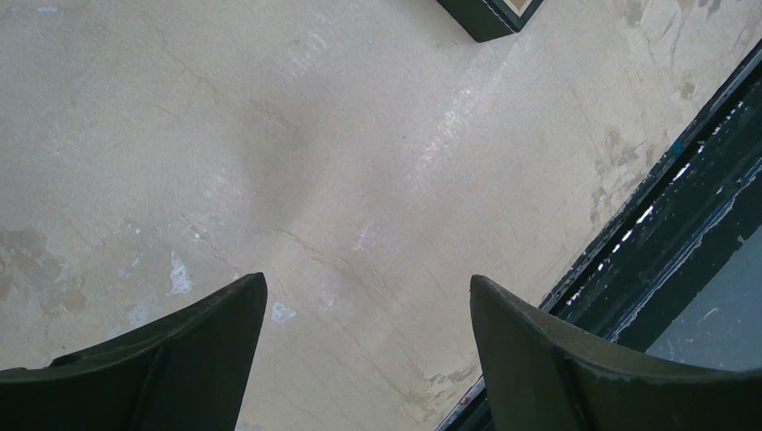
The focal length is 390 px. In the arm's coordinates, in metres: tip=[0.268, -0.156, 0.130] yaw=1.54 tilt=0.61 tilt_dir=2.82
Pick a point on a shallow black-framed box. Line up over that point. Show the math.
Shallow black-framed box: pixel (493, 18)
Spot straight below the gripper: (338, 208)
Offset right in the image ≈ 0.085 m
Offset up in the image ≈ 0.115 m
Image right, in the arm's axes = (cos(yaw), sin(yaw)) = (cos(1.54), sin(1.54)) = (0.031, 1.000)
Image up, in the arm's axes = (-sin(yaw), cos(yaw)) = (-1.000, 0.031)
Move = offset right * image right + offset up * image up = 0.085 * (0.031, 1.000) + 0.115 * (-1.000, 0.031) = (-0.112, 0.089) m
Goal = tip + move = (0.268, -0.156) + (-0.112, 0.089) = (0.156, -0.067) m
Length of the move = sqrt((-0.112)^2 + 0.089^2) = 0.143 m
Lined up before moving (within 0.02 m)? 0.143 >= 0.02, so no
